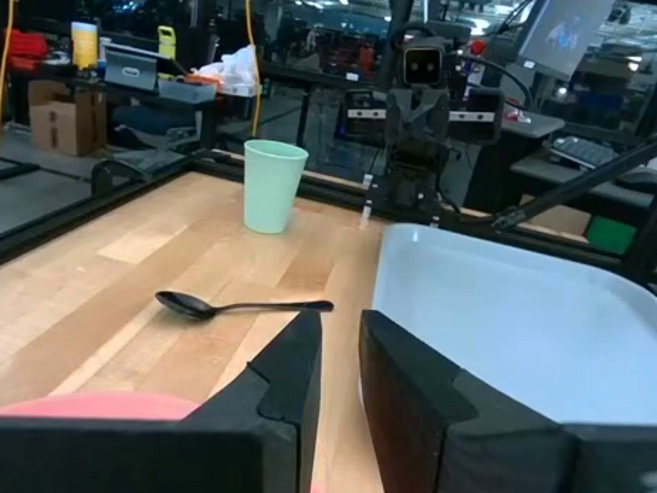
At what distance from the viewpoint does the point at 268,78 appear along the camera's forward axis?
11.285 ft

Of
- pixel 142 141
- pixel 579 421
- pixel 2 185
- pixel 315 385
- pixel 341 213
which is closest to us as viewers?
pixel 315 385

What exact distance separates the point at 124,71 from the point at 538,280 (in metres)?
1.918

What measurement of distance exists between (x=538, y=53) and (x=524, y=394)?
90.8 centimetres

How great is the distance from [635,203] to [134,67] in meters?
1.872

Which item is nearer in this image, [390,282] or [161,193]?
[390,282]

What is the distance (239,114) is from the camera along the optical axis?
2355 millimetres

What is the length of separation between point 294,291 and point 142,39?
206.1 cm

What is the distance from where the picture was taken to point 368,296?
0.503 m

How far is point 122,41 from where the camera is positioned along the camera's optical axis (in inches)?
81.28

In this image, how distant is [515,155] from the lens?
108.3 cm

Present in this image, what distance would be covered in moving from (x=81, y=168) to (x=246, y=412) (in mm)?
3555

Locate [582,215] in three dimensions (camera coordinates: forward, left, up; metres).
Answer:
(1.024, -0.544, 0.067)

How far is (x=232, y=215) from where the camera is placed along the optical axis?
63.4 centimetres

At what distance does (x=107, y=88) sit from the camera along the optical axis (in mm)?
1942

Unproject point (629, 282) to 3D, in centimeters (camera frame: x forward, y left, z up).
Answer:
(63.3, -39.8, -4.7)

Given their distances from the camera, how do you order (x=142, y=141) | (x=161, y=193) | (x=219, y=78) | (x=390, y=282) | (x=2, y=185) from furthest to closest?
(x=142, y=141) → (x=2, y=185) → (x=219, y=78) → (x=161, y=193) → (x=390, y=282)

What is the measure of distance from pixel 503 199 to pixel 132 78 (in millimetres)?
1621

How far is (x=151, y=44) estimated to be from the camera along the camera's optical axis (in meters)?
2.077

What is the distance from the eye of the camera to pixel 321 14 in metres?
3.399

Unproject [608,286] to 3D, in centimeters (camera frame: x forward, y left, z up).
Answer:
(64.3, -37.6, -5.4)

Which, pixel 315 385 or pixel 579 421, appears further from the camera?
pixel 579 421

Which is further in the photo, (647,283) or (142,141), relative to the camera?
(142,141)
